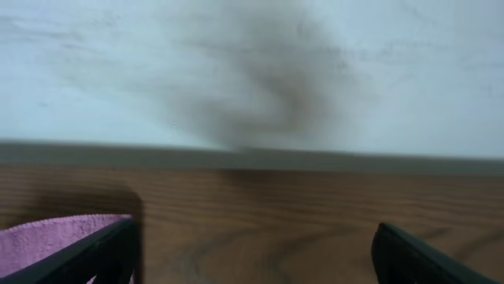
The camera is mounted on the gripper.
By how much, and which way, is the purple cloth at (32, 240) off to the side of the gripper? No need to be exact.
left 18cm
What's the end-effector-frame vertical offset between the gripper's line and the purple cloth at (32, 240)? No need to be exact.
down 9cm
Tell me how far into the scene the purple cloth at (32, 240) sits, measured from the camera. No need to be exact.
21cm
